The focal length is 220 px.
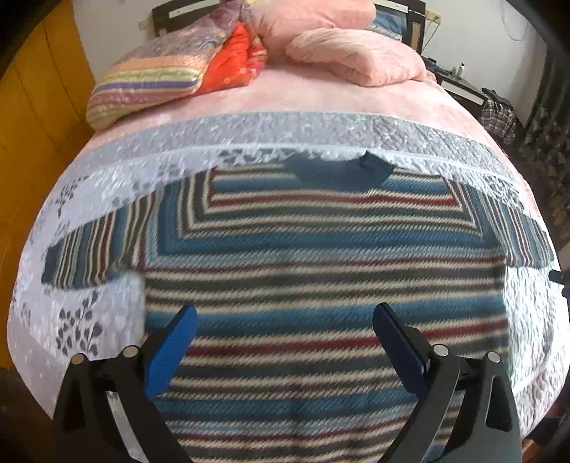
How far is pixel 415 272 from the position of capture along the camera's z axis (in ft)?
0.792

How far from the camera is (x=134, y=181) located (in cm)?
36.1

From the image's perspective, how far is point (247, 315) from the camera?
229 mm

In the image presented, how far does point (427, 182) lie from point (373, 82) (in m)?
0.449

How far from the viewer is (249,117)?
17.47 inches

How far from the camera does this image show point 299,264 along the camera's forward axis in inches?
10.17

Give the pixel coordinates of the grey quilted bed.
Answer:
[89,306]

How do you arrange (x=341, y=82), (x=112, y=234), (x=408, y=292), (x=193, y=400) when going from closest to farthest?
(x=193, y=400)
(x=408, y=292)
(x=112, y=234)
(x=341, y=82)

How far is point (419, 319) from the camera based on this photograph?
0.211 meters

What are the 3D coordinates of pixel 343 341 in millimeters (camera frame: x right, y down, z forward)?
(62, 104, 209)

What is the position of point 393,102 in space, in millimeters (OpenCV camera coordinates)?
(322, -415, 491)

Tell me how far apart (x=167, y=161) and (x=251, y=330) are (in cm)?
36.9

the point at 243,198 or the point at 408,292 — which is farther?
the point at 243,198

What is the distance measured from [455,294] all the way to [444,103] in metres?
0.805

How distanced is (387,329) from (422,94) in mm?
905

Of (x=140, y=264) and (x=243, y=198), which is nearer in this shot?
(x=140, y=264)

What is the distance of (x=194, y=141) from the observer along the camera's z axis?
0.405m

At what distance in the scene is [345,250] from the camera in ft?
0.868
